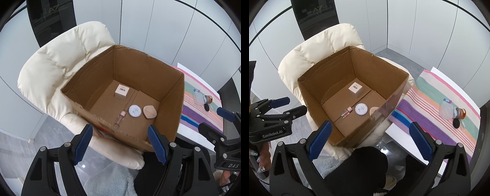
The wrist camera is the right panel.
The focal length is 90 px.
Q1. Is the spot at pixel column 323, row 43 more remote from the camera than the spot at pixel column 380, row 46?
A1. No.

Q2. Estimate how far the striped cloth @ column 426, row 96 lies from the spot at pixel column 401, row 79 in the physical scene.
A2. Approximately 0.221 m.

Q3. Quick one: the striped cloth @ column 426, row 96 or the spot at pixel column 384, row 44, which is farther out from the camera?
A3. The spot at pixel column 384, row 44.

Q4. Find the depth of the spot at pixel column 379, row 134.
A4. Approximately 0.390 m.

Q5. is the spot at pixel column 422, row 145 closer than 0.2 m to the camera
A5. Yes.

